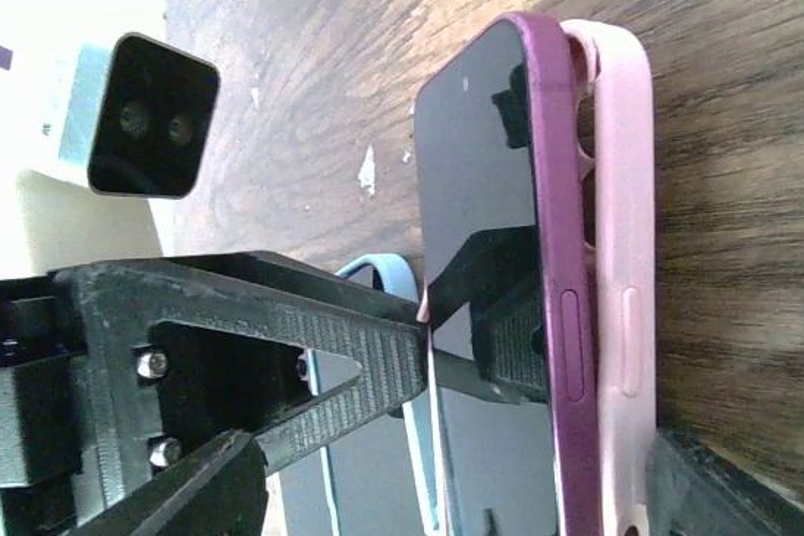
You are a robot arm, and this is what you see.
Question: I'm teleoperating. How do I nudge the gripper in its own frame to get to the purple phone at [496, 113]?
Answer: 0.007 m to the right, 0.052 m up, 0.031 m forward.

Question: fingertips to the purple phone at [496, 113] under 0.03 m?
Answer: No.

